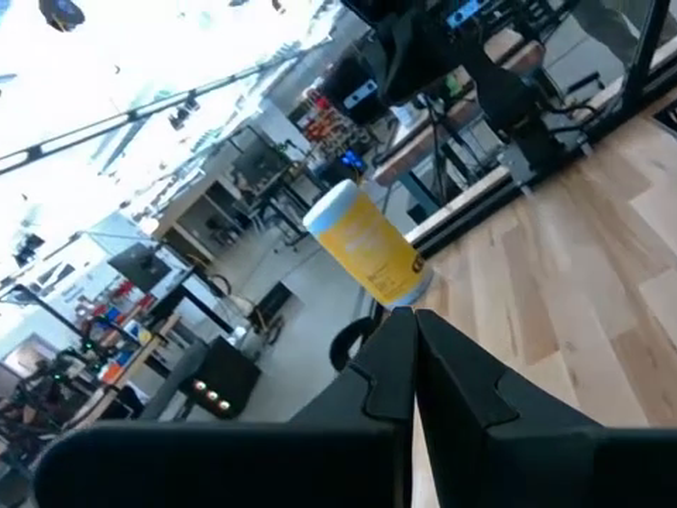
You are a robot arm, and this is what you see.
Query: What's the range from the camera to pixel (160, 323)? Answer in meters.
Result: 4.097m
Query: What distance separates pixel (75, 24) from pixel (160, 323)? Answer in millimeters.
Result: 2483mm
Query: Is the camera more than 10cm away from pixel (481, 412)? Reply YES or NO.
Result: NO
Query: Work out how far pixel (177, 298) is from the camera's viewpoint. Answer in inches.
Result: 171.7in
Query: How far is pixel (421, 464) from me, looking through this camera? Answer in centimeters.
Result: 45.8cm
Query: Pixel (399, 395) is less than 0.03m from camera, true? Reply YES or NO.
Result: NO
